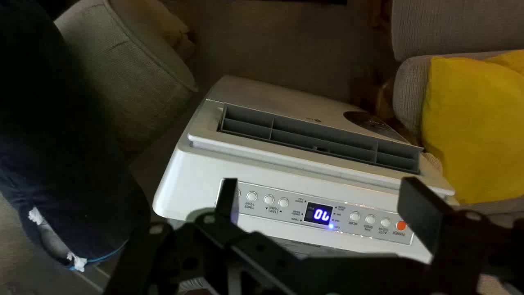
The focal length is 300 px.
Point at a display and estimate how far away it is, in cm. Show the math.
Position in the image: (319, 211)
Endpoints: (305, 211), (330, 216)
Apparent size = sqrt((330 - 305)**2 + (216 - 211)**2) = 25 px
True size ~ 4.0 cm
Depth = focal length * true size / apparent size = 300 * 4.0 / 25 = 48.0 cm
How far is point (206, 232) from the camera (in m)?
0.108
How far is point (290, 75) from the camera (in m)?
1.222
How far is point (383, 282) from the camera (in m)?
0.086
